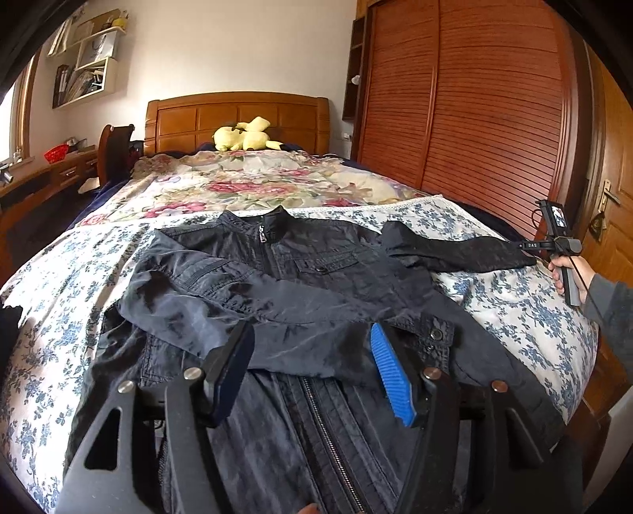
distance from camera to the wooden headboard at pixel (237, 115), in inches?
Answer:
Close to 59.0 in.
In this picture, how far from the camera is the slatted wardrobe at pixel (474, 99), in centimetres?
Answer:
Roughly 66.6 cm.
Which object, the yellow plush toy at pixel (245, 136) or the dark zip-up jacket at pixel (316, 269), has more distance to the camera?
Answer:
The yellow plush toy is farther.
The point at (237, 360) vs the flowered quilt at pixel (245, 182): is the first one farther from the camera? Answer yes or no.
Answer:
No
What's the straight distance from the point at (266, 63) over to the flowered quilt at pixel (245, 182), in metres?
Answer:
Straight line: 1.295 m.
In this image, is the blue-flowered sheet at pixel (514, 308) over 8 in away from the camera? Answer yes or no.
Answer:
Yes
